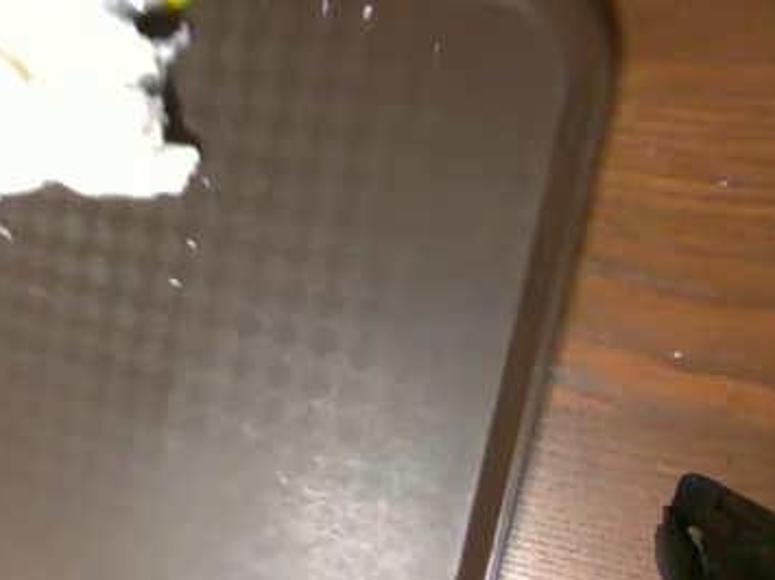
### Tell me whether the hand should shift up or down, as the wrist camera sees it, to point at the wad seen at 36,57.
Up.

### How far forward along the gripper's pointing direction does the wad seen at 36,57 sit relative to the gripper's fingertips?
9.5 inches.

### If I wanted my jaws lined up with the wad seen at 36,57, how far would I slide sideways?
Left 4.5 inches.

